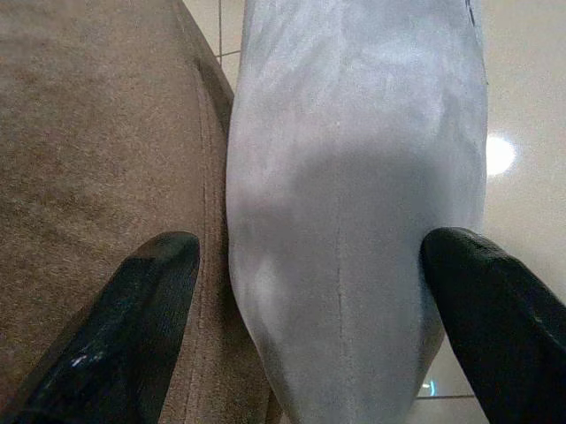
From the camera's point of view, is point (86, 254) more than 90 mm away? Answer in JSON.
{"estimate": true}
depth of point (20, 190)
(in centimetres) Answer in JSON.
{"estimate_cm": 12.3}
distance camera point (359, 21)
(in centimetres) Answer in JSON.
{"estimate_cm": 11.1}
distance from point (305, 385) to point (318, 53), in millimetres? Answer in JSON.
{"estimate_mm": 95}
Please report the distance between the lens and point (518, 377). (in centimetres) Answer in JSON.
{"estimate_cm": 6.6}
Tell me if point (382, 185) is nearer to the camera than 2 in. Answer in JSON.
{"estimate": false}
